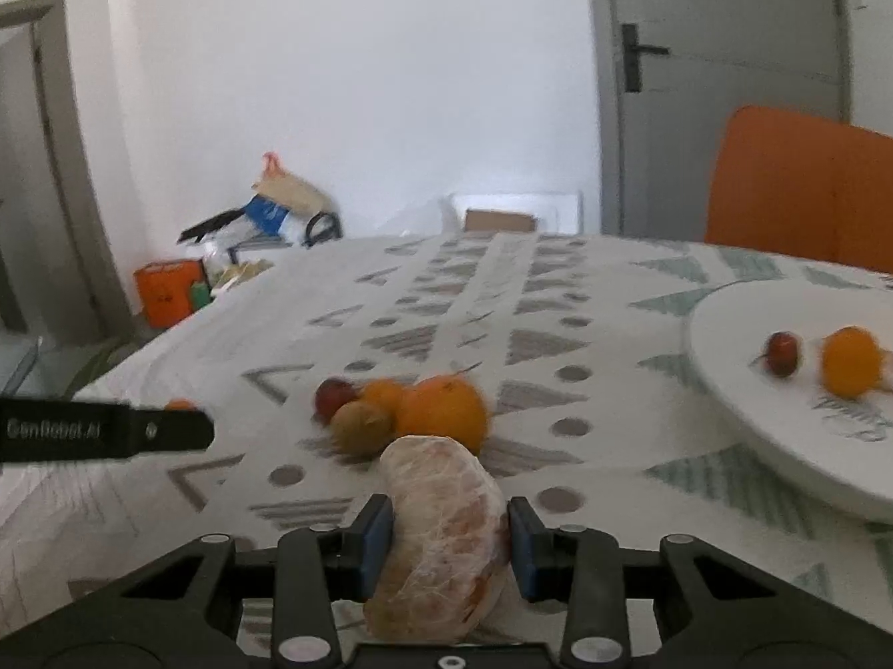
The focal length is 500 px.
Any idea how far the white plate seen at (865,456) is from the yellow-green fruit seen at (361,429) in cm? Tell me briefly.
roughly 24.6cm
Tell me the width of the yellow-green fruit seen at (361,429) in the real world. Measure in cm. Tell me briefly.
3.0cm
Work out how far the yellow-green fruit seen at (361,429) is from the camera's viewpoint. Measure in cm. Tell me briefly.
It's about 22.4cm away.
